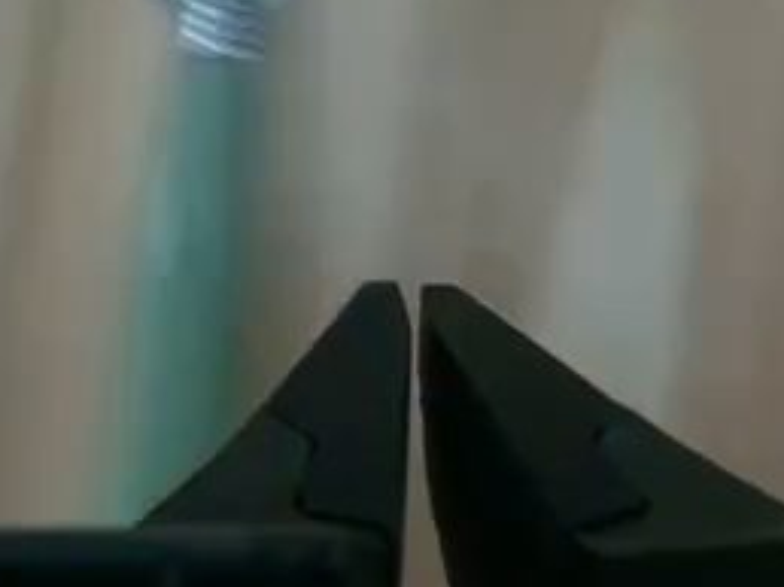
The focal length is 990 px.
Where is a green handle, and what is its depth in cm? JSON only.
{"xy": [180, 345], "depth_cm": 14.3}
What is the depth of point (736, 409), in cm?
14.1
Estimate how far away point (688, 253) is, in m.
0.144
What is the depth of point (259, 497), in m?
0.061
